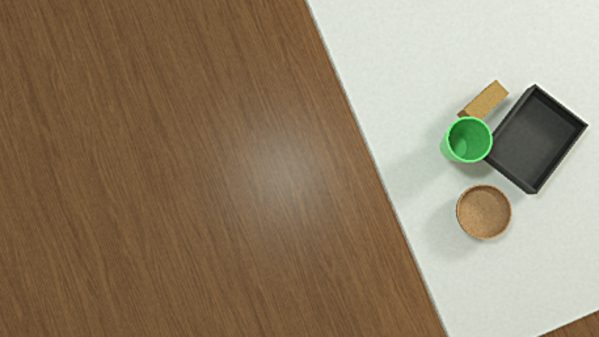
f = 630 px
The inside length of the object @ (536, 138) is 13 cm.
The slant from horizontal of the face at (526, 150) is 0°.
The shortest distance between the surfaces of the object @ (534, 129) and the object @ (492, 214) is 3 cm.
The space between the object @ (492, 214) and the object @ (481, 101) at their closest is 9 cm.
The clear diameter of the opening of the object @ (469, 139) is 6 cm.
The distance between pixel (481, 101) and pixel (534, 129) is 11 cm.
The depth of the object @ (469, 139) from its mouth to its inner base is 10 cm.
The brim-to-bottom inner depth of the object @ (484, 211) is 3 cm.
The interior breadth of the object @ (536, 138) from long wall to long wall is 9 cm.
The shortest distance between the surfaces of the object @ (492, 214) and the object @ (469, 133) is 4 cm.
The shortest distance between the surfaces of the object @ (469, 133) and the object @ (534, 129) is 1 cm.
